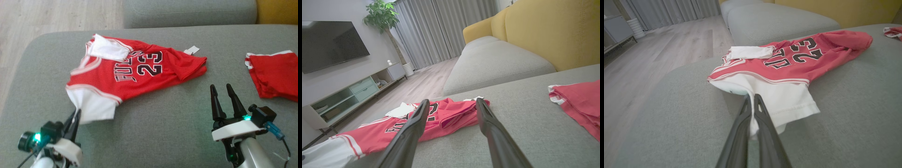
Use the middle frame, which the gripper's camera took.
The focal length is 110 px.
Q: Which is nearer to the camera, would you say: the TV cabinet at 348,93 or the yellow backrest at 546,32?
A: The yellow backrest
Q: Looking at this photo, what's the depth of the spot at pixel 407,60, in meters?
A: ~3.751m
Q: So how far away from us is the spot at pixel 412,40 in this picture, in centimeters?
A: ~363.7cm
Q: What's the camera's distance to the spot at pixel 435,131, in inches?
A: ~10.1in
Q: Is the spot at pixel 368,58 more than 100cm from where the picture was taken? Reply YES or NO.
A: YES
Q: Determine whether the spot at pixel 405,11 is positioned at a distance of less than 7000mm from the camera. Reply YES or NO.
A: YES
